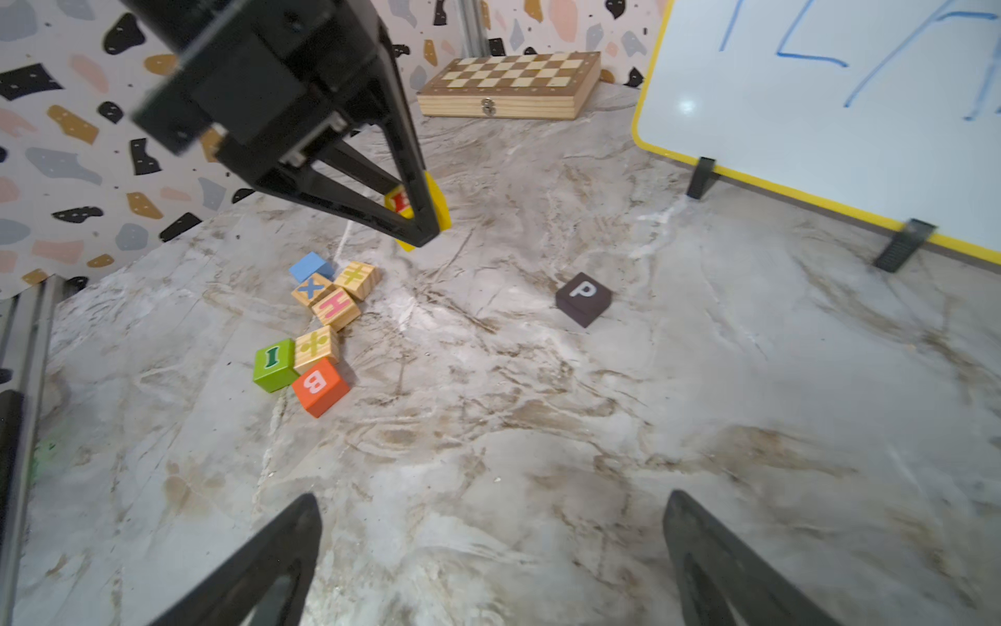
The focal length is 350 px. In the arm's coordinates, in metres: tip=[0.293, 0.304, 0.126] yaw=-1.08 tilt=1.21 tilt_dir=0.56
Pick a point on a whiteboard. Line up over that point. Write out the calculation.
Whiteboard: at (839, 100)
Where the gripper would land: (533, 576)
Error right in the picture ≈ 0.234 m
Error up in the picture ≈ 0.237 m
Picture right, in the arm's axes = (cos(yaw), sin(yaw)) = (cos(-1.08), sin(-1.08)) = (0.471, -0.882)
Picture up, in the arm's axes = (-sin(yaw), cos(yaw)) = (0.882, 0.471)
Move = error right × picture right + error up × picture up = 0.234 × (0.471, -0.882) + 0.237 × (0.882, 0.471) = (0.319, -0.095) m
Target = tip + move = (0.293, 0.304) + (0.319, -0.095) = (0.612, 0.209) m
Distance to move = √(0.319² + (-0.095)²) = 0.333 m
Lined up before the move (within 0.02 m)? 0.333 ≥ 0.02, so no
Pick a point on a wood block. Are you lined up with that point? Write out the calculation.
Wood block: at (335, 309)
Where the gripper would land: (533, 576)
Error right in the picture ≈ -0.155 m
Error up in the picture ≈ 0.172 m
Picture right, in the arm's axes = (cos(yaw), sin(yaw)) = (cos(-1.08), sin(-1.08)) = (0.471, -0.882)
Picture up, in the arm's axes = (-sin(yaw), cos(yaw)) = (0.882, 0.471)
Move = error right × picture right + error up × picture up = -0.155 × (0.471, -0.882) + 0.172 × (0.882, 0.471) = (0.079, 0.218) m
Target = tip + move = (0.293, 0.304) + (0.079, 0.218) = (0.372, 0.522) m
Distance to move = √(0.079² + 0.218²) = 0.232 m
Lined up (within 0.02 m)? 0.232 ≥ 0.02, so no
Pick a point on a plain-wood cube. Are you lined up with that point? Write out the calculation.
Plain-wood cube: at (359, 277)
Where the gripper would land: (533, 576)
Error right in the picture ≈ -0.141 m
Error up in the picture ≈ 0.206 m
Picture right, in the arm's axes = (cos(yaw), sin(yaw)) = (cos(-1.08), sin(-1.08)) = (0.471, -0.882)
Picture up, in the arm's axes = (-sin(yaw), cos(yaw)) = (0.882, 0.471)
Move = error right × picture right + error up × picture up = -0.141 × (0.471, -0.882) + 0.206 × (0.882, 0.471) = (0.115, 0.221) m
Target = tip + move = (0.293, 0.304) + (0.115, 0.221) = (0.408, 0.525) m
Distance to move = √(0.115² + 0.221²) = 0.249 m
Lined up (within 0.02 m)? 0.249 ≥ 0.02, so no
